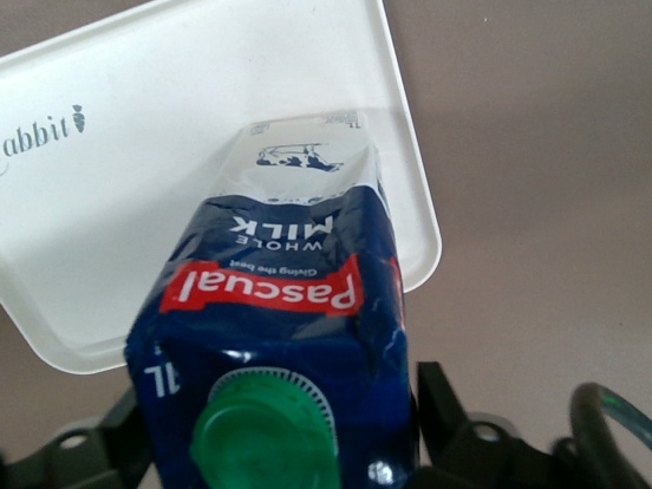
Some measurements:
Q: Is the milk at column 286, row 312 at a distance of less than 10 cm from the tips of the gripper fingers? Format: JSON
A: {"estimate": true}
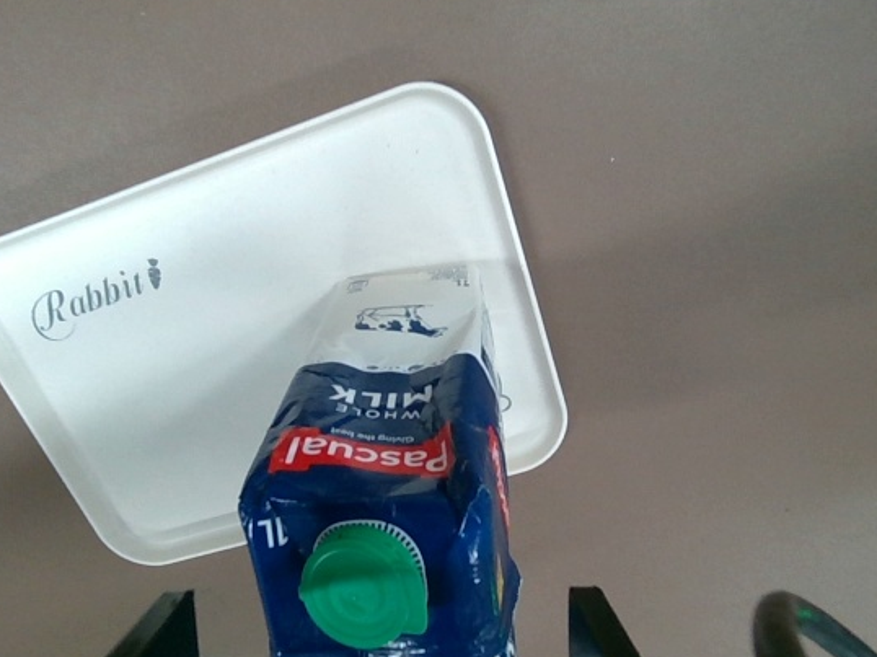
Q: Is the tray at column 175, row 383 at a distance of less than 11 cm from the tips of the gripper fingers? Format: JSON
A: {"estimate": false}
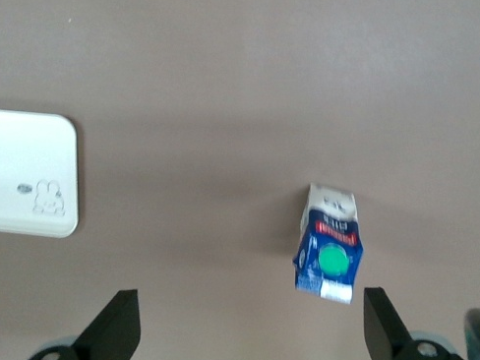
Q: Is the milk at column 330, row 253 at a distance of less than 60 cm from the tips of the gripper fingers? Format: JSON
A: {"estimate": true}
